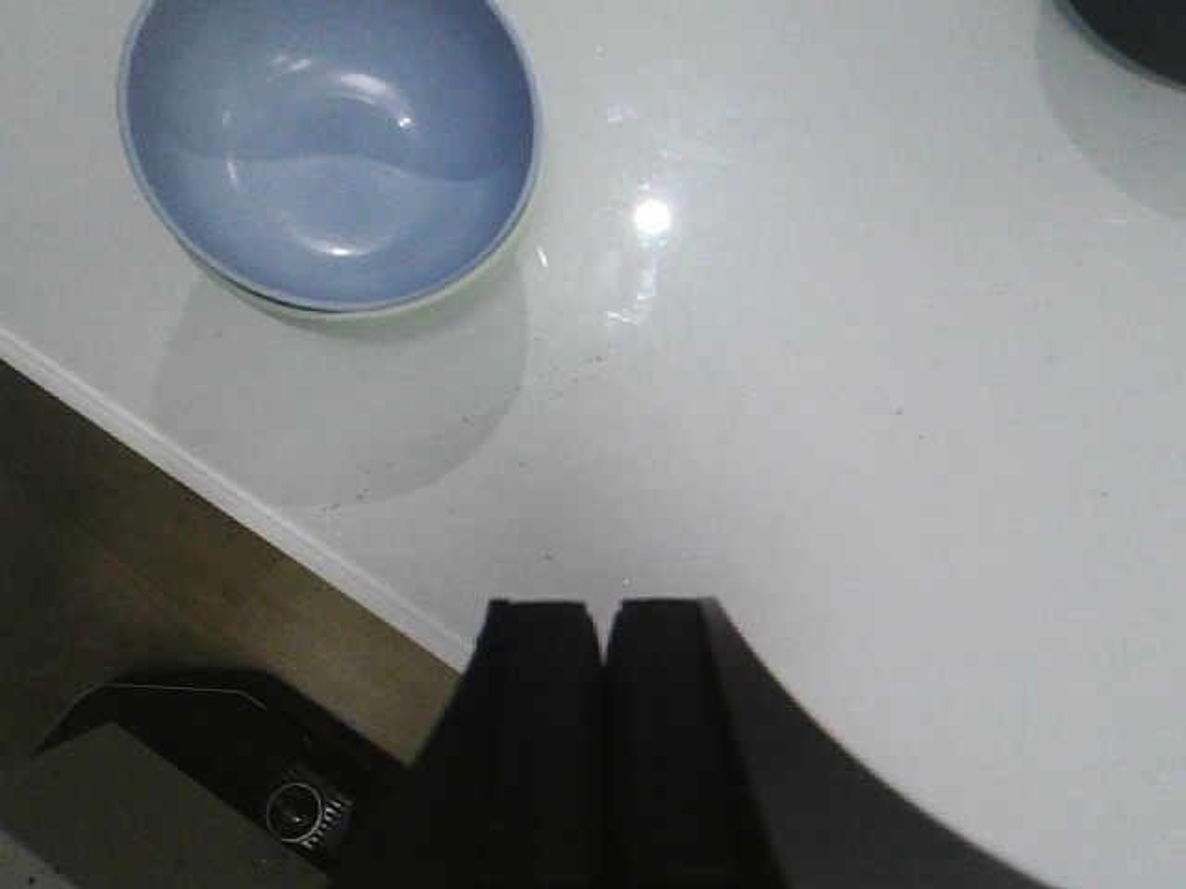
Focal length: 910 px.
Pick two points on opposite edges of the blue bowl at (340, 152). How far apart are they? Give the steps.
Actual span: about 13.1 cm
Edge pixels: (128, 156), (536, 156)
Span in pixels = 536 - 128 = 408 px
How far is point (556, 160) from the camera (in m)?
0.394
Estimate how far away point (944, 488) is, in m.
0.347
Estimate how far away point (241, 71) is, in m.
0.338
